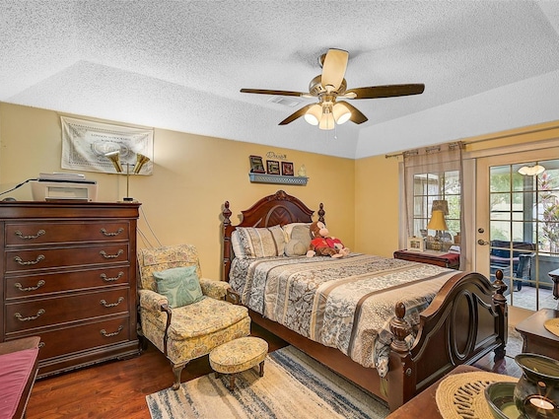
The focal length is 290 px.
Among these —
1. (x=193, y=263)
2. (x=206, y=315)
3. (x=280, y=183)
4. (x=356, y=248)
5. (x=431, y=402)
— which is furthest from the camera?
(x=356, y=248)

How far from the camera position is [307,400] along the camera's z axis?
2074 millimetres

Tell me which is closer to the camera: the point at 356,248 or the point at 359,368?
the point at 359,368

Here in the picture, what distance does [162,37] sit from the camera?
82.7 inches

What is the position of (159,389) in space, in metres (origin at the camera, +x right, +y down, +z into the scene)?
(-0.92, 1.38, 2.20)

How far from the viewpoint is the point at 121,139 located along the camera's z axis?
3.09 meters

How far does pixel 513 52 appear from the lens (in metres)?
2.33

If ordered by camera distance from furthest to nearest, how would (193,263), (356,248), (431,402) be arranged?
(356,248) → (193,263) → (431,402)

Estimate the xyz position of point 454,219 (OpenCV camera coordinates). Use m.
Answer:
(2.36, 0.13, 3.85)

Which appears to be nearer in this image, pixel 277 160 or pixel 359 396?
pixel 359 396

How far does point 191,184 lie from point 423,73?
9.05 feet

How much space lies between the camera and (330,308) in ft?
7.12

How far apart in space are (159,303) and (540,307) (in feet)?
13.0

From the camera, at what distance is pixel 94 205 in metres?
2.50

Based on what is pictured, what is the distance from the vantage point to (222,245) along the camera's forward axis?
378 centimetres

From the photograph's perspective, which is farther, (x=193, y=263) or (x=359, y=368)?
(x=193, y=263)

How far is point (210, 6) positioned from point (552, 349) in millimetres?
2578

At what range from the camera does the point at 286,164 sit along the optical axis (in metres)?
4.36

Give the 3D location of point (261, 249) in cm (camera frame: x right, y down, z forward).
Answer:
(-21, 50, 352)

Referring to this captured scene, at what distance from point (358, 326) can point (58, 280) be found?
2387mm

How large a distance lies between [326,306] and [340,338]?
254 mm

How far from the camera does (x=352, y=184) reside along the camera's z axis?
515 centimetres

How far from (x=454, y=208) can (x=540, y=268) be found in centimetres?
110
